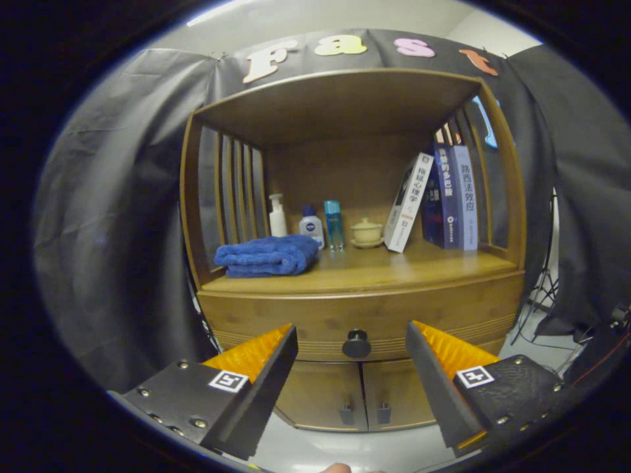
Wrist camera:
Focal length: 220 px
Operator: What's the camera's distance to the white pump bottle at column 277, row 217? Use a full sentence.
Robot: The camera is separated from the white pump bottle at column 277, row 217 by 23.1 in.
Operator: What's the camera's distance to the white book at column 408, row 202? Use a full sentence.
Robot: The camera is separated from the white book at column 408, row 202 by 16.4 in.
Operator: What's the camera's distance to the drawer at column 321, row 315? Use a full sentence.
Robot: The camera is separated from the drawer at column 321, row 315 by 11.2 in.
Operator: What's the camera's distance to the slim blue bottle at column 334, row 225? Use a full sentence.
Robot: The camera is separated from the slim blue bottle at column 334, row 225 by 21.5 in.
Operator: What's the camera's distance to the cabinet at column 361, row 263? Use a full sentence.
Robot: The camera is separated from the cabinet at column 361, row 263 by 15.6 in.
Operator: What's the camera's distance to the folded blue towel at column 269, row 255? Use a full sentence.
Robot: The camera is separated from the folded blue towel at column 269, row 255 by 14.1 in.
